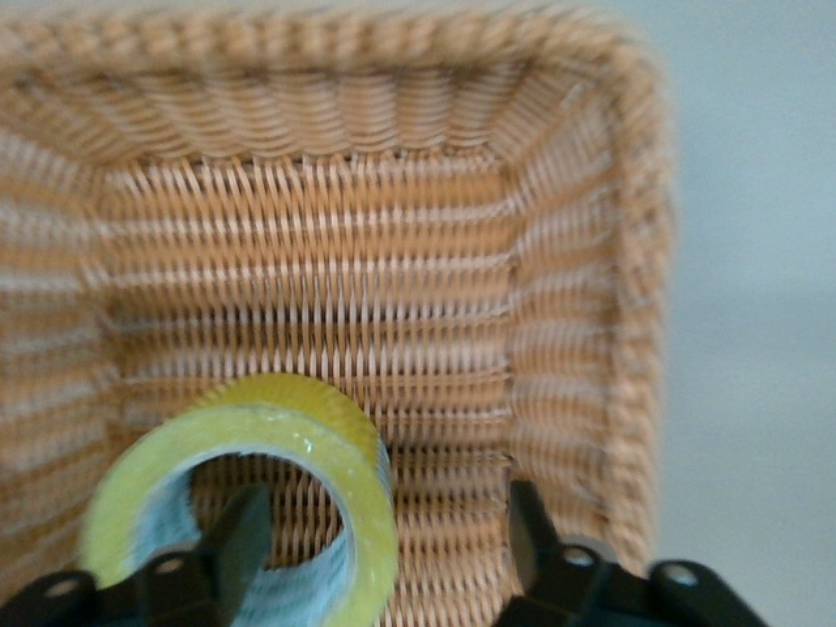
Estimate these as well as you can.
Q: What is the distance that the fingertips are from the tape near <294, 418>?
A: Roughly 4.1 cm.
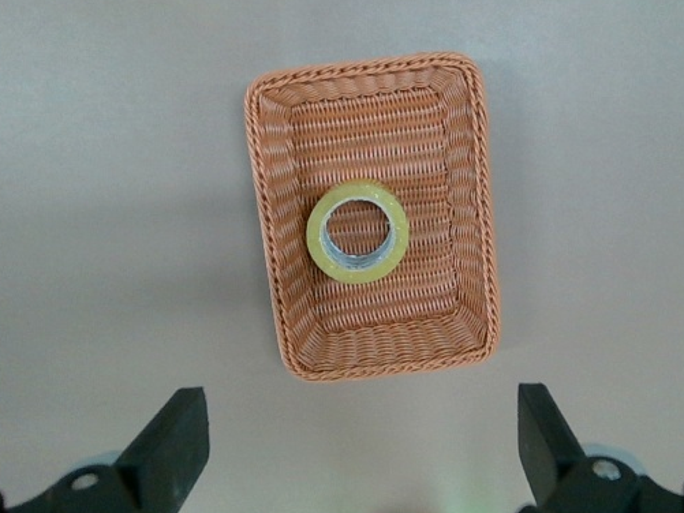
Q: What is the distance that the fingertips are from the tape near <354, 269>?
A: Roughly 42.5 cm.
